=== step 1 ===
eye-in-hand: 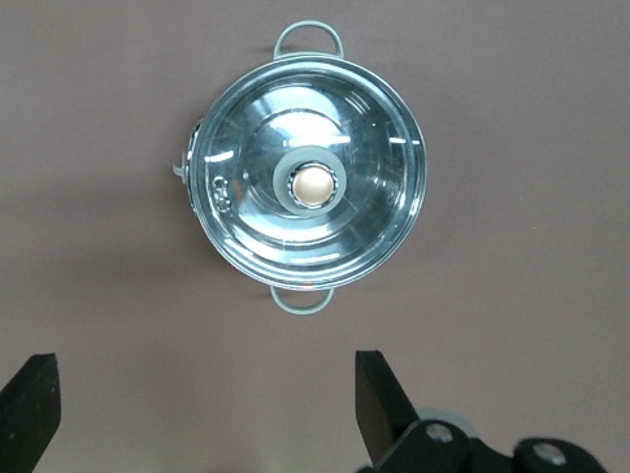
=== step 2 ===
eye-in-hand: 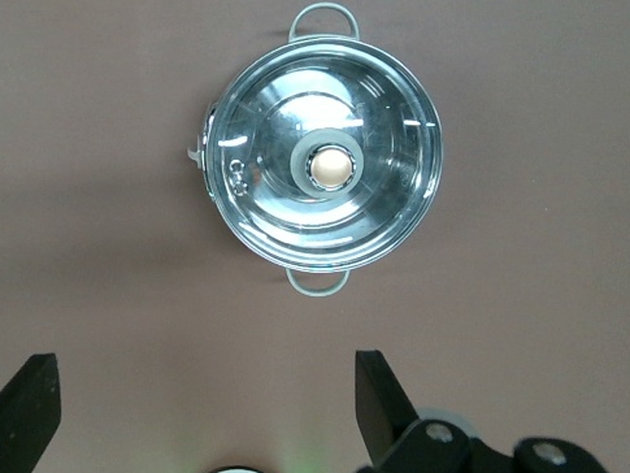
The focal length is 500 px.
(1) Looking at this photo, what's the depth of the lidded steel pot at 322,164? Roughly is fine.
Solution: Roughly 46 centimeters.
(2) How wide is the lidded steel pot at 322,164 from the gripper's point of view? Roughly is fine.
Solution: I'd put it at 24 centimeters.
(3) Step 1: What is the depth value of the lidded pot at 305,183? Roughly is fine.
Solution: That's 46 centimeters.
